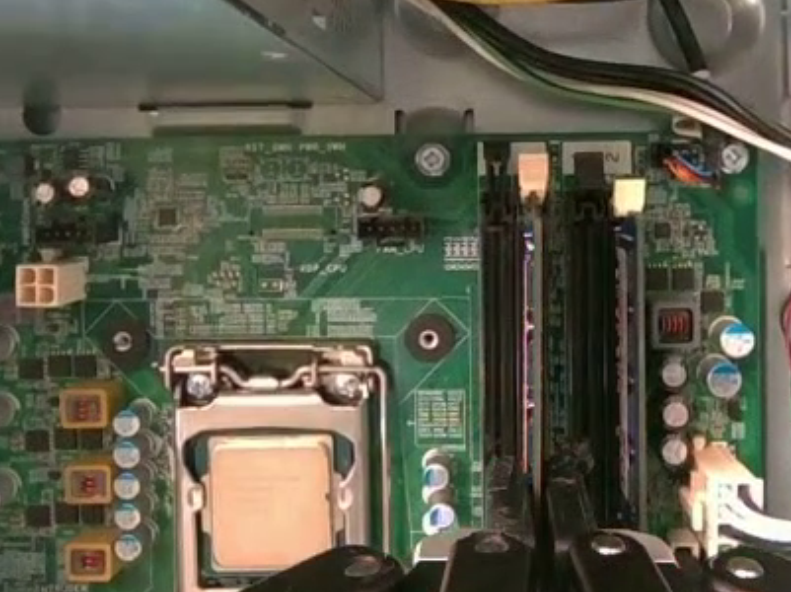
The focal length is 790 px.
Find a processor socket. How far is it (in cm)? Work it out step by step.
Position in the image: (267, 500)
Edges: (175, 480), (388, 465)
Apparent size = √((388 - 175)² + (480 - 465)²) = 214 px
Actual size ≈ 5.0 cm
Depth = focal length × actual size / apparent size = 790 × 5.0 / 214 = 18.5 cm
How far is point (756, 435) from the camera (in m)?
0.184
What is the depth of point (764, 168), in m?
0.194
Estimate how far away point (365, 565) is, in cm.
10.9
